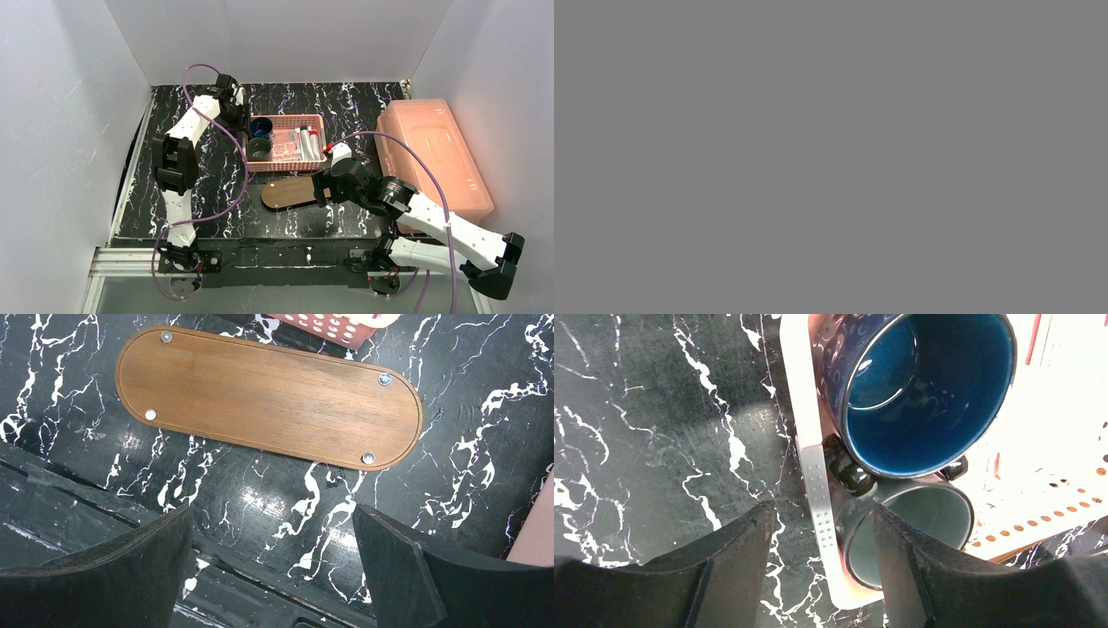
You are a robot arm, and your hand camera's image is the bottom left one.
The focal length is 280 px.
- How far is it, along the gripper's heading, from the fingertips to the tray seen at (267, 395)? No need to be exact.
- about 0.15 meters
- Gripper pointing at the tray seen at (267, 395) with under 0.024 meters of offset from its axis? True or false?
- false
